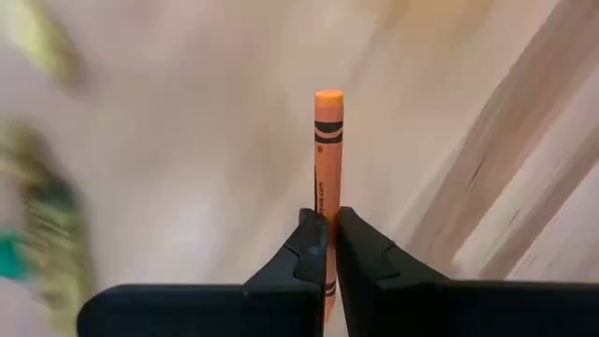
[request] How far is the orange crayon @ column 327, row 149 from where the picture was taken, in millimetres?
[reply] 91 millimetres
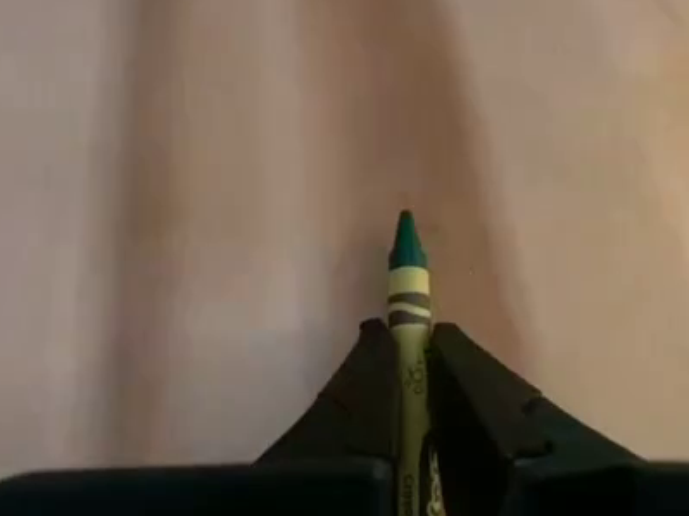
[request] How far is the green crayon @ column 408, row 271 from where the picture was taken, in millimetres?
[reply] 107 millimetres
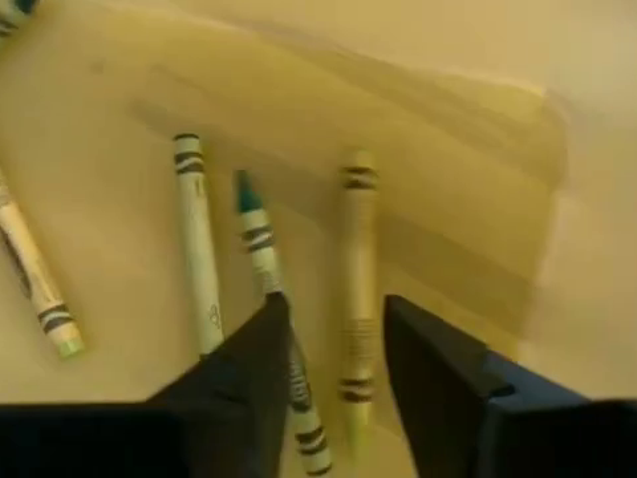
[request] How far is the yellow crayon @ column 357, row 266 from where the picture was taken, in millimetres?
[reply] 134 millimetres
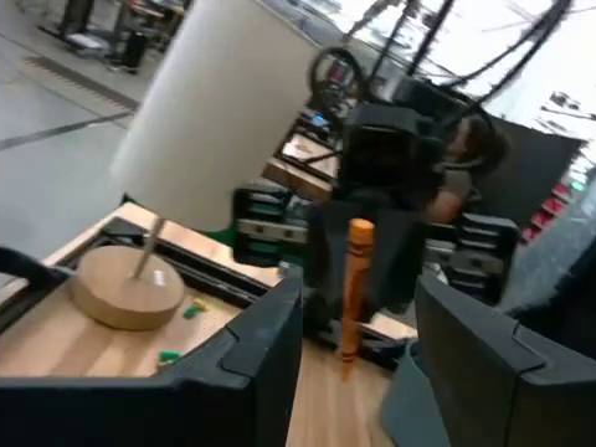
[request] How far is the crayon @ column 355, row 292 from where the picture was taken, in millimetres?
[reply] 187 millimetres
